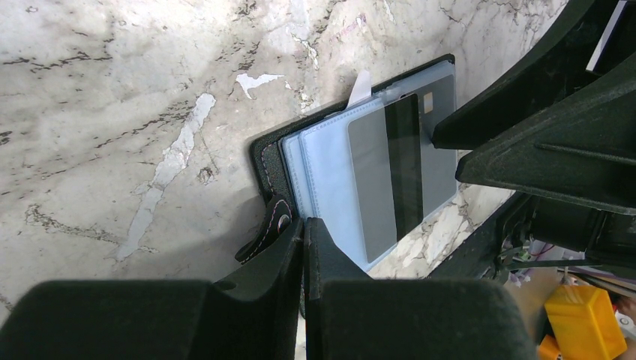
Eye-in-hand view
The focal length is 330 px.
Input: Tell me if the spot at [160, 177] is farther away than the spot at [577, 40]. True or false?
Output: False
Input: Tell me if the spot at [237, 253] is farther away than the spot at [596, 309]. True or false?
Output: False
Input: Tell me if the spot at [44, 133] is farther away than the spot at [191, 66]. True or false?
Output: False
